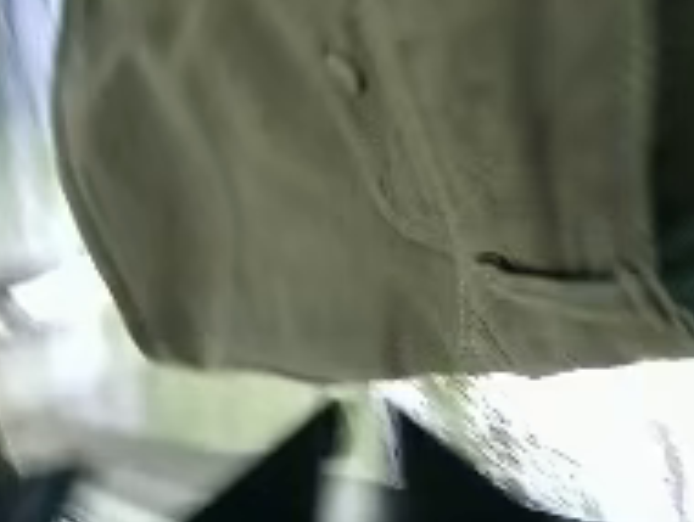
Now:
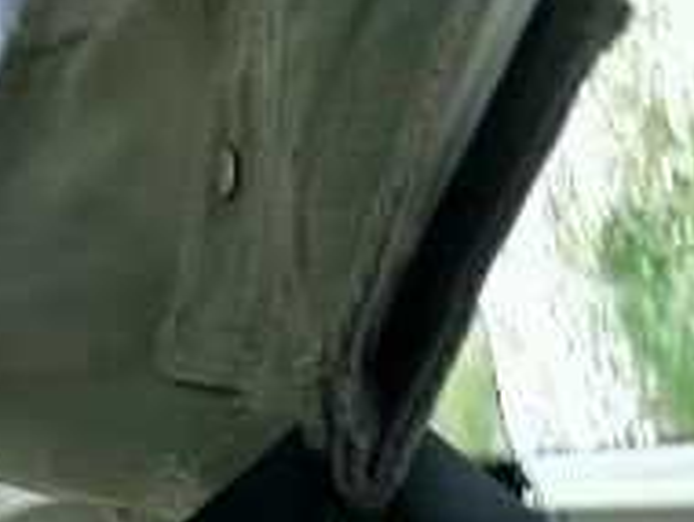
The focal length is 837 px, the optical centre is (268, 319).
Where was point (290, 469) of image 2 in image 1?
on the gripper
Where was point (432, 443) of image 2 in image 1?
on the gripper
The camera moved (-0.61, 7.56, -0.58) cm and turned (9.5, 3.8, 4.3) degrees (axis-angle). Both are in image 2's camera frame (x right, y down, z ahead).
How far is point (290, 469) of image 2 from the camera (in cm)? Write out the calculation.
Match in image 1: it moves with the camera, so can't triangulate
Estimated depth ~ 13.0 cm
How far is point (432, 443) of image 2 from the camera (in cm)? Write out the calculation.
Match in image 1: it moves with the camera, so can't triangulate
Estimated depth ~ 14.0 cm
